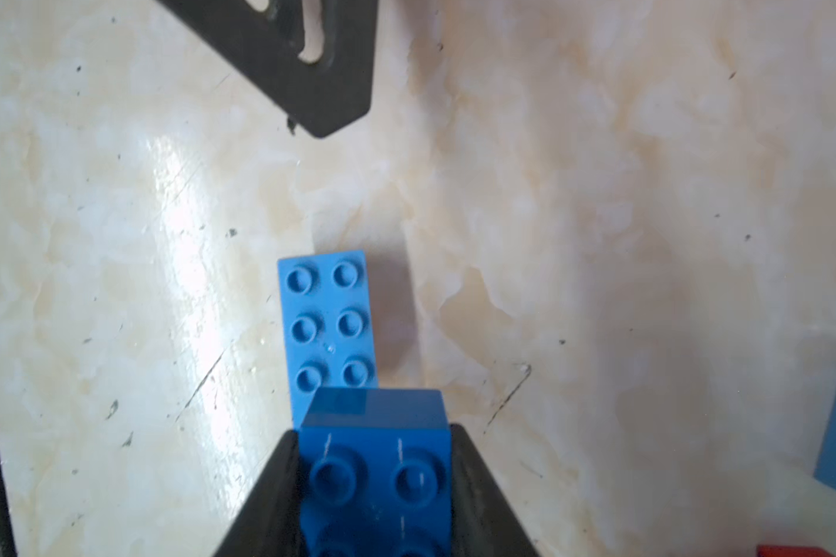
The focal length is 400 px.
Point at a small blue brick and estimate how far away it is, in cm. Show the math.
Pixel: (325, 290)
Edges: (284, 343), (372, 335)
Apparent size = sqrt((372 - 284)^2 + (343 - 335)^2) = 88 px
Physical size ≈ 3.1 cm
Distance from the camera = focal length * physical size / apparent size = 400 * 3.1 / 88 = 14.1 cm
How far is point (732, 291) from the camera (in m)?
0.188
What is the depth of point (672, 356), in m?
0.185
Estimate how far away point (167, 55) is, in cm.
18.2
